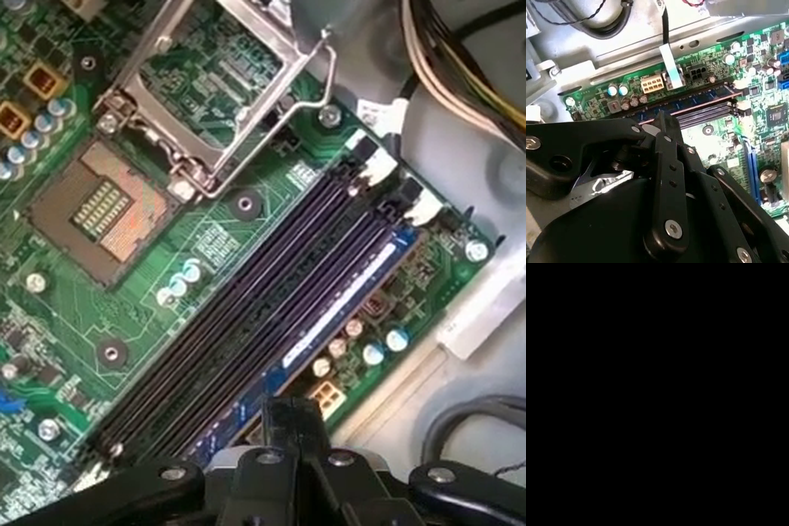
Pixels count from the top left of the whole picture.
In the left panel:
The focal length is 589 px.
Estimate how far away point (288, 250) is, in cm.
20.9
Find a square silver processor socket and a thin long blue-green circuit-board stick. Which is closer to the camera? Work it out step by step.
Square silver processor socket: pixel (109, 191), depth: about 21.3 cm
Thin long blue-green circuit-board stick: pixel (347, 303), depth: about 18.6 cm
Comparison: 18.6 < 21.3
Closer to the camera: thin long blue-green circuit-board stick
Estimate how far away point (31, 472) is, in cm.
22.5
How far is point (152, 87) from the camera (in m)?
0.209
